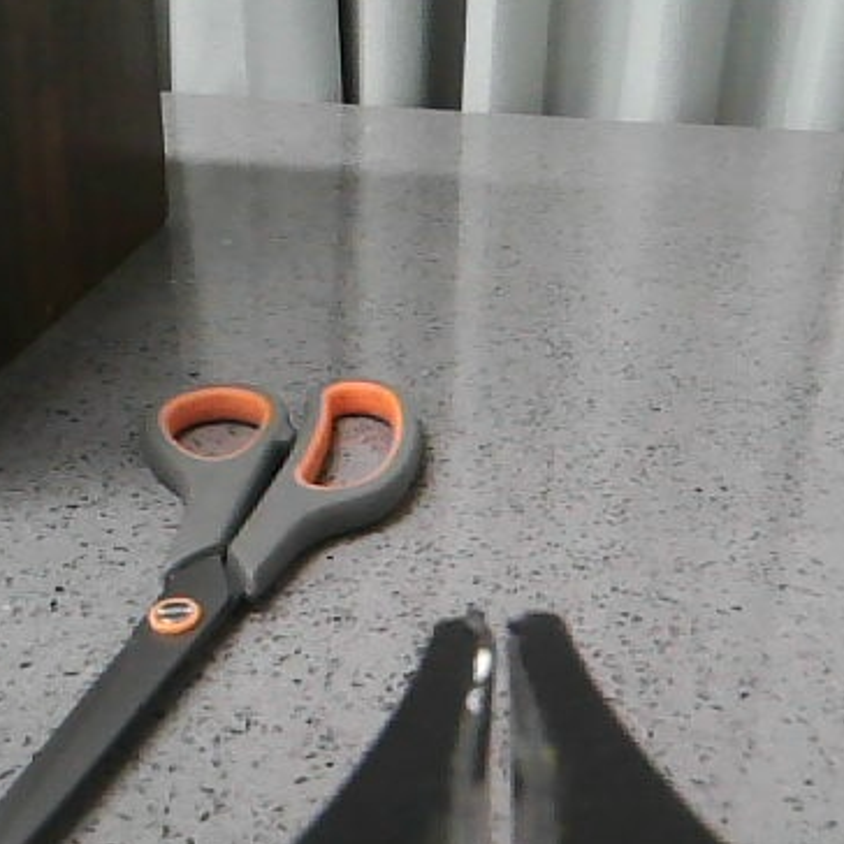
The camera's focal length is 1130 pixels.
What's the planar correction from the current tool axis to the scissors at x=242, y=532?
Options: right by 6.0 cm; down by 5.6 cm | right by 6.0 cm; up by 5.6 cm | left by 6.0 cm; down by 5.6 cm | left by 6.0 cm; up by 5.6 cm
left by 6.0 cm; down by 5.6 cm

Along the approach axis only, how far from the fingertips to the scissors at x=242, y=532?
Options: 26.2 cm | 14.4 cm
14.4 cm

